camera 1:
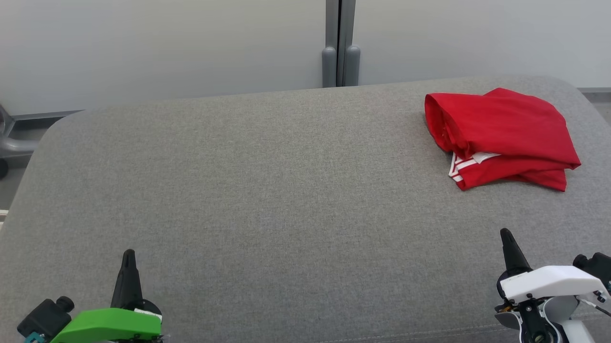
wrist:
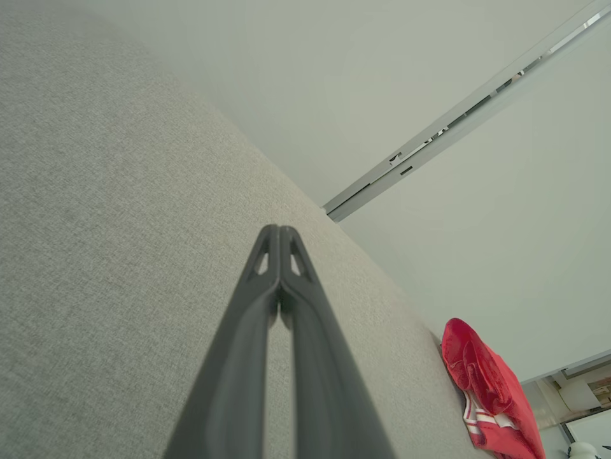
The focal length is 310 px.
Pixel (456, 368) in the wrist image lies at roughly 53.7 cm from the camera.
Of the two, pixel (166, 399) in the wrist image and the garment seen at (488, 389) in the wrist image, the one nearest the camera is pixel (166, 399) in the wrist image.
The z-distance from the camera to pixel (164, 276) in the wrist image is 21.7 cm.
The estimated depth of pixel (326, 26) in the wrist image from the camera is 70.1 cm.
